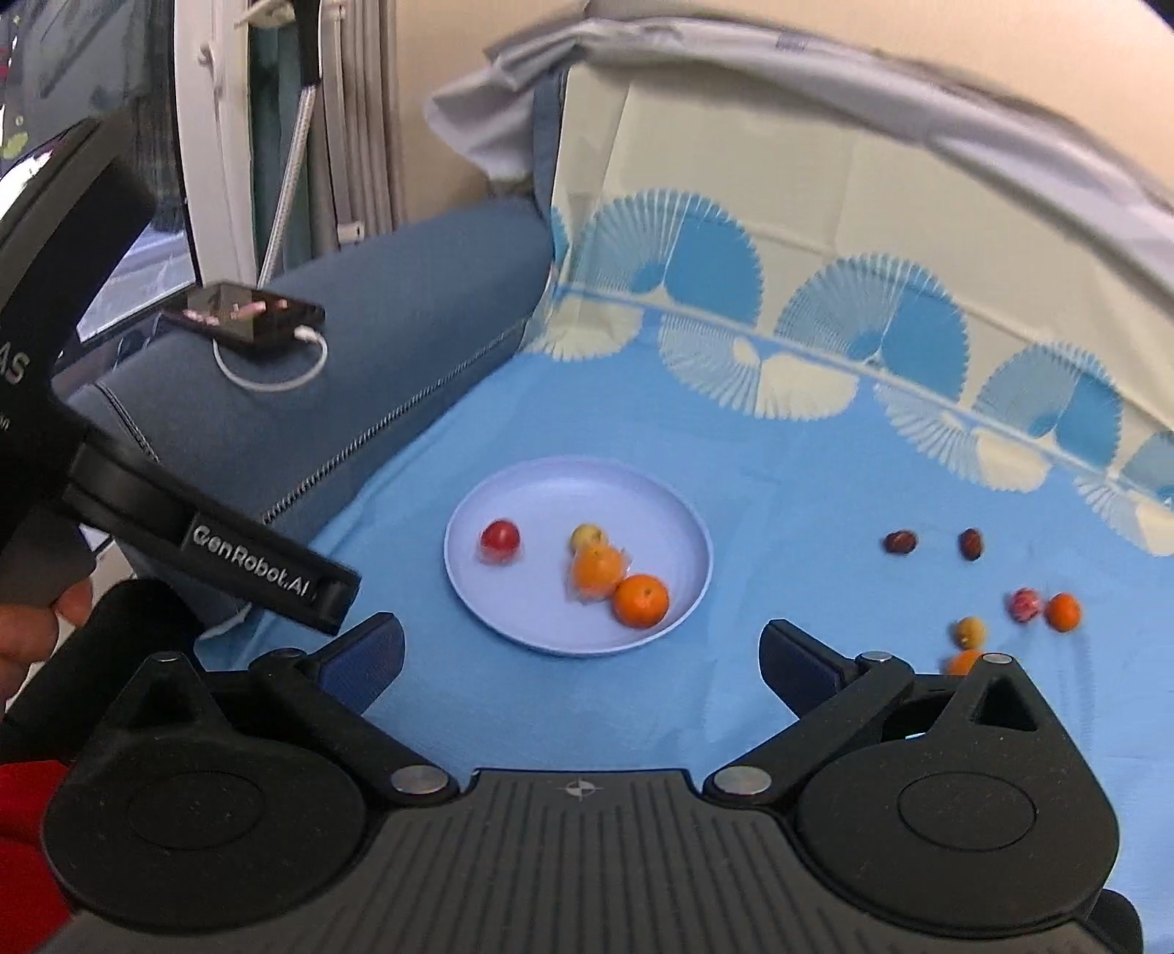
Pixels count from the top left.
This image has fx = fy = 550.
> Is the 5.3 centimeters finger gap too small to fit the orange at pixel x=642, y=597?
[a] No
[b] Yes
[a]
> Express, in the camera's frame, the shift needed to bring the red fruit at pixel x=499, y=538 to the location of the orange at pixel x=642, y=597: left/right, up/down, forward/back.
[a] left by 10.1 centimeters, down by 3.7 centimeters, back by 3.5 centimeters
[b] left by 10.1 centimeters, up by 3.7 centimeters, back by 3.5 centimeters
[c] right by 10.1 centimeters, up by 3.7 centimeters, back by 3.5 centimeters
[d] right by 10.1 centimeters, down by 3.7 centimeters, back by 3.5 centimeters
[d]
